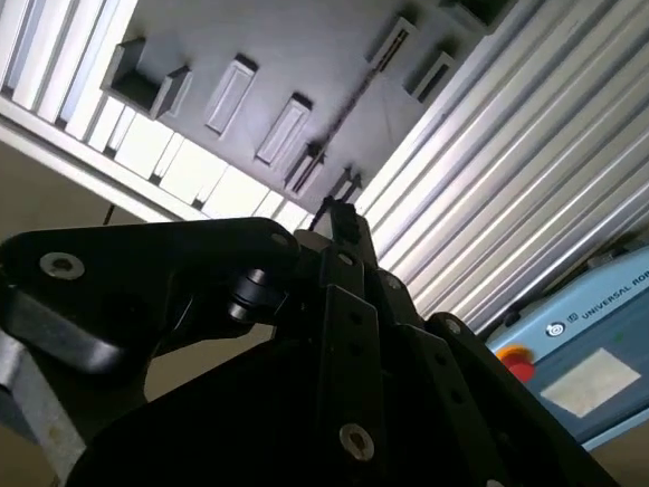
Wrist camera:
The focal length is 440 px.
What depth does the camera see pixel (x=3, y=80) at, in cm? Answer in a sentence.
Along the camera's viewing axis, pixel (x=3, y=80) is 32.5 cm out.
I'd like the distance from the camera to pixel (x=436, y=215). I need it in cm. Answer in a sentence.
Relative to the camera, pixel (x=436, y=215) sits at a depth of 38.1 cm.
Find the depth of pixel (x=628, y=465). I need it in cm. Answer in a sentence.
From the viewpoint of this photo, pixel (x=628, y=465) is 56.2 cm away.
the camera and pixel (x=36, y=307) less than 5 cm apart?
Nope
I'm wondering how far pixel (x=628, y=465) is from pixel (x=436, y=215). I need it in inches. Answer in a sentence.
The segment joining pixel (x=436, y=215) and pixel (x=628, y=465) has a length of 18.3 in.
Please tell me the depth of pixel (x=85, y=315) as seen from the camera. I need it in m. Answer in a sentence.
From where the picture was taken, pixel (x=85, y=315) is about 0.067 m away.
